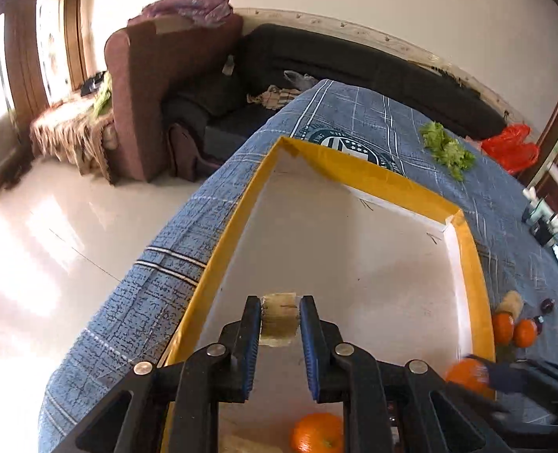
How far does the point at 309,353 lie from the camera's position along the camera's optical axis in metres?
0.078

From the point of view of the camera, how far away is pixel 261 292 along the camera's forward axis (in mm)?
166

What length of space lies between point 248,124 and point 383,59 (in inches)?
35.32

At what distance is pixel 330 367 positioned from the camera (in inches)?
2.78

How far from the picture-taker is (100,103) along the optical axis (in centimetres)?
109.1

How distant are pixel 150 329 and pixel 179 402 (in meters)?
0.102

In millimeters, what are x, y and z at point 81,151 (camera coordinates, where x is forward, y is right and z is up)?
(1136, -1288, 513)

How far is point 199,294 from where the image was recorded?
12.1 cm

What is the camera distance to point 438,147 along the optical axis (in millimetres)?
400

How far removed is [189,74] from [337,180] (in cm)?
124.4

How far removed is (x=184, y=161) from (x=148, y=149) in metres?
0.222

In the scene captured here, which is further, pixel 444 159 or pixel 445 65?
pixel 445 65

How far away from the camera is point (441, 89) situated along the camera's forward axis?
1.028 m

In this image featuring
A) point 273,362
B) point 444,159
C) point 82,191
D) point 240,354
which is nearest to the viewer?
point 240,354

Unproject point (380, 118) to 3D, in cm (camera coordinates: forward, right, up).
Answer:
(43.0, 20.6, 22.4)

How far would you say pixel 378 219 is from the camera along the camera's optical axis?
0.238 m

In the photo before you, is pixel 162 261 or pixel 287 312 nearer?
pixel 287 312
